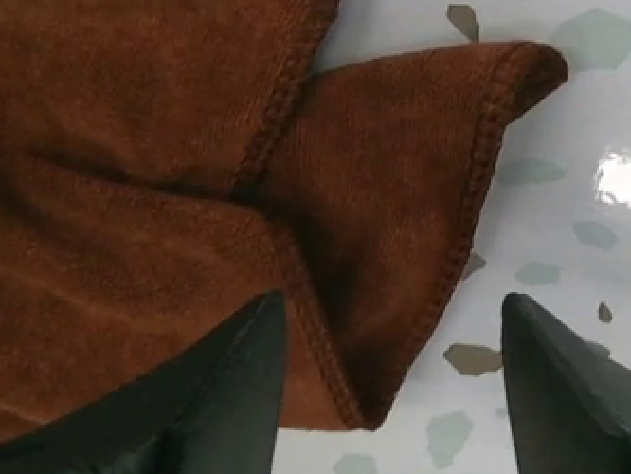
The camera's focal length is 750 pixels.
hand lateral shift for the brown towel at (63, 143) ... Left by 8.3 centimeters
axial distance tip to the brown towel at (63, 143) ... 5.2 centimeters
